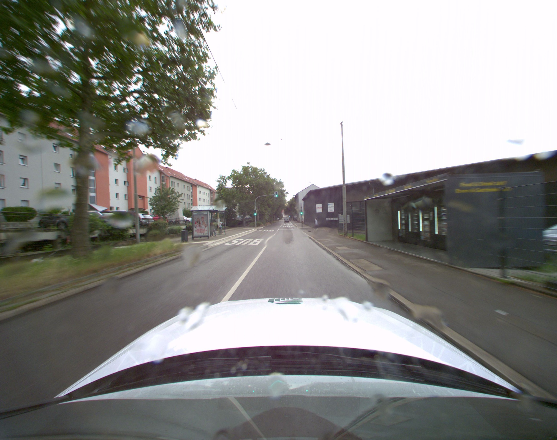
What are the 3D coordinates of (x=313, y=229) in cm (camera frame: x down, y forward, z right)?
(149, 2931, 438)

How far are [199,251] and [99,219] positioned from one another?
8819 mm

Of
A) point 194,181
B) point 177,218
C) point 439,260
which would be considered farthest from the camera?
point 194,181

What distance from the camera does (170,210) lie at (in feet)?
70.2

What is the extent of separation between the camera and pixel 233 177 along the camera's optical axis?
4394 cm

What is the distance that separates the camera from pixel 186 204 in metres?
65.6

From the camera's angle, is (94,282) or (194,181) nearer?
(94,282)

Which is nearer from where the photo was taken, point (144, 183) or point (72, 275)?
point (72, 275)

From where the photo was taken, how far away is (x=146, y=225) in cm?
2170

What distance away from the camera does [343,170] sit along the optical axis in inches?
615

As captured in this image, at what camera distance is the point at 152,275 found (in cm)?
596

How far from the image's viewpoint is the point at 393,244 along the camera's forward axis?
38.6 ft

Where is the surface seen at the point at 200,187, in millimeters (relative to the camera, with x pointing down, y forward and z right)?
(-11944, 79836, -31289)

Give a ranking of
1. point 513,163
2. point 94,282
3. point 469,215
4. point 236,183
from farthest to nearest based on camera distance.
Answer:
point 236,183 → point 513,163 → point 469,215 → point 94,282

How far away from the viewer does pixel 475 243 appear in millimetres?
5696

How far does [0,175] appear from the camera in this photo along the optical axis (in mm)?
22921

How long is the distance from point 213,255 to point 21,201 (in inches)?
1268

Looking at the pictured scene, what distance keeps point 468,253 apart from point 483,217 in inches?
41.9

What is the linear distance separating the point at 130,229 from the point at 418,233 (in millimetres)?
20508

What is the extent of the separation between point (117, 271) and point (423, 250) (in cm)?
1041

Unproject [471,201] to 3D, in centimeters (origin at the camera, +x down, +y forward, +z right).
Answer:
(-46, 571, 518)

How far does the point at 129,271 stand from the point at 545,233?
512 inches

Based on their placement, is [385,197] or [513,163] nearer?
[385,197]
